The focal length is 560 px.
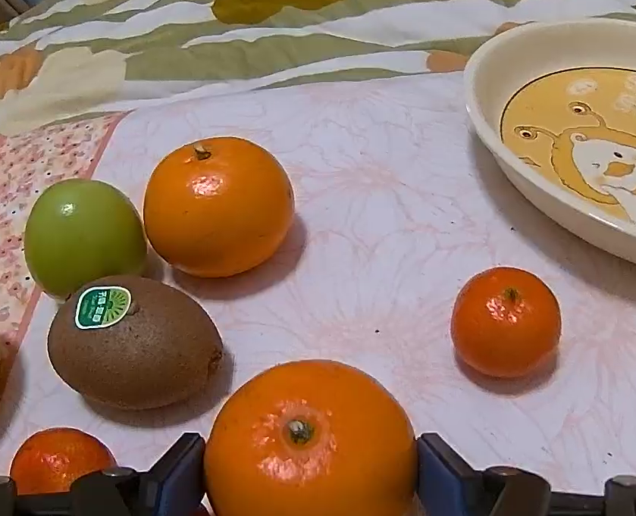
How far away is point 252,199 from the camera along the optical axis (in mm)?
210

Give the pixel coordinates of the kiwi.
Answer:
(136, 345)

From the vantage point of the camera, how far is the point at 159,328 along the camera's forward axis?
0.178 metres

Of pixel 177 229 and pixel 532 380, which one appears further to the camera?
pixel 177 229

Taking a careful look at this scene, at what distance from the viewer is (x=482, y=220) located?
0.233m

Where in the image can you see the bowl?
[488, 126]

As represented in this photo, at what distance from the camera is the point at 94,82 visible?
30.51 inches

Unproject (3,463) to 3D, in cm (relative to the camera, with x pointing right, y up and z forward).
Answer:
(-12.3, -7.8, 18.6)

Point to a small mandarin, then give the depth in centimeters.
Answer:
(507, 323), 16.6 centimeters

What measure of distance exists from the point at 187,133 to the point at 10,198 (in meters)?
0.119

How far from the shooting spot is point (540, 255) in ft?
0.706

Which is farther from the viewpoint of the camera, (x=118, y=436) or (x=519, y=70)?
(x=519, y=70)

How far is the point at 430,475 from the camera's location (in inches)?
4.67

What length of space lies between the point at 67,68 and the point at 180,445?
89.1 cm

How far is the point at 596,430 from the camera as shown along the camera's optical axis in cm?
16.2

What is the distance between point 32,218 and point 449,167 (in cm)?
18.7

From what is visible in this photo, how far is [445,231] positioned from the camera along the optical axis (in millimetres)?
232

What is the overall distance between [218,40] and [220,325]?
2.234 feet

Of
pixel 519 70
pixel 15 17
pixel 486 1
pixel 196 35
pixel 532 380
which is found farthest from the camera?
pixel 15 17

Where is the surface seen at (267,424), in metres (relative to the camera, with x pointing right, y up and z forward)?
(-0.011, -0.037, 0.122)
